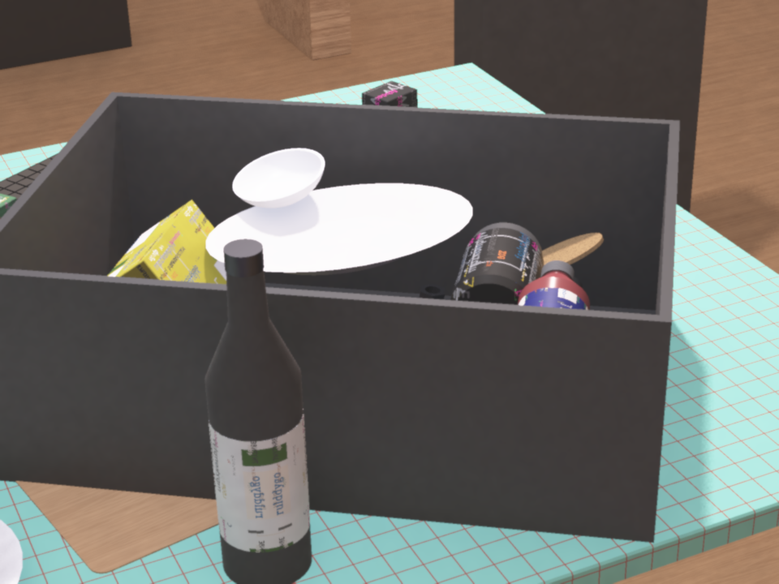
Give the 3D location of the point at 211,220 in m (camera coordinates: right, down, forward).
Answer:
(-0.196, -0.079, 1.685)

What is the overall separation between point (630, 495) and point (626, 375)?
0.119 metres

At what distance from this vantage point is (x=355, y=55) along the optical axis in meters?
4.780

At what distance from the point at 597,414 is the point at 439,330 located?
148 mm

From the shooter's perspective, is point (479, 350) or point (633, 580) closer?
point (479, 350)

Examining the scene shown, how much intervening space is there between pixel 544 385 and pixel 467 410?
0.228ft

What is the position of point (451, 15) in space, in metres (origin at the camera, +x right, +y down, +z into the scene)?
(0.206, -0.921, 5.085)

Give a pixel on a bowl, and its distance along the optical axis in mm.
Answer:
[279,178], 1576 mm

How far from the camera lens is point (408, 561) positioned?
1.294 m

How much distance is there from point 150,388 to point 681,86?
197.2 centimetres

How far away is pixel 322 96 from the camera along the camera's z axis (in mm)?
2188

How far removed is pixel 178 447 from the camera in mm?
1350

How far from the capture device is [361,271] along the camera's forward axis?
1.683m

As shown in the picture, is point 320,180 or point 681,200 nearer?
point 320,180

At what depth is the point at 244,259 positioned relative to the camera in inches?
44.82

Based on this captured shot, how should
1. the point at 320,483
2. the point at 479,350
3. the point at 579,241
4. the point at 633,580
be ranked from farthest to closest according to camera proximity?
1. the point at 633,580
2. the point at 579,241
3. the point at 320,483
4. the point at 479,350

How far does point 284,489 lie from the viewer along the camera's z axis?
1.224m

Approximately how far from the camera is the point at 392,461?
1.316m
